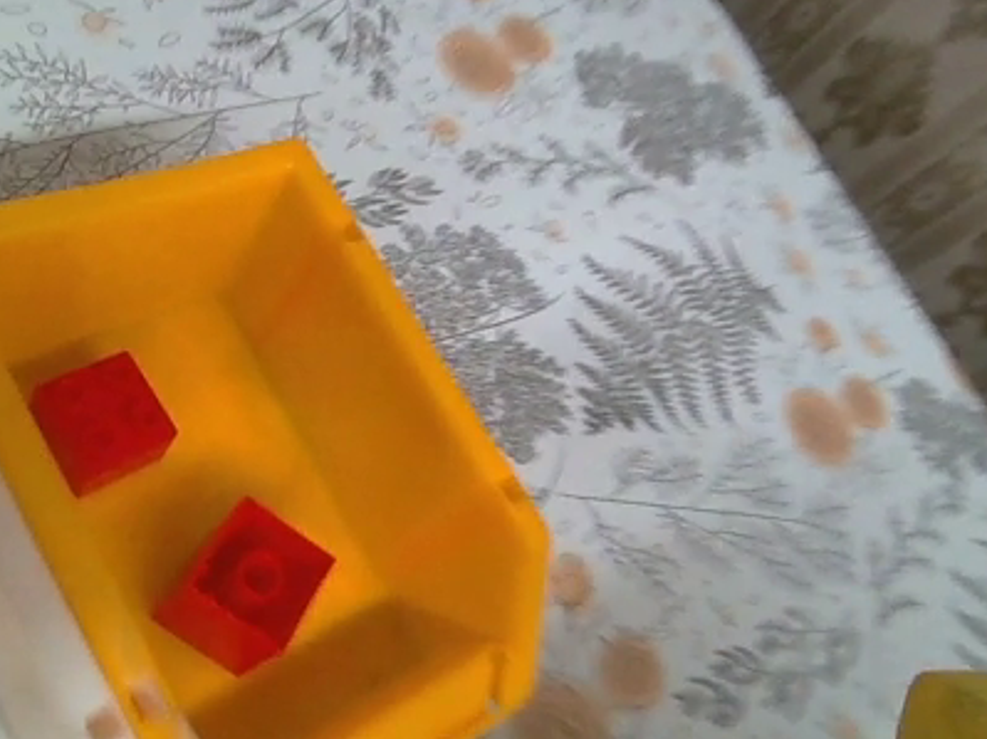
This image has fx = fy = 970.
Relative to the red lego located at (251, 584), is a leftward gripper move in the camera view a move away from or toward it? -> toward
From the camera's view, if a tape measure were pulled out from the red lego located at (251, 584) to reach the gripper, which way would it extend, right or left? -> right
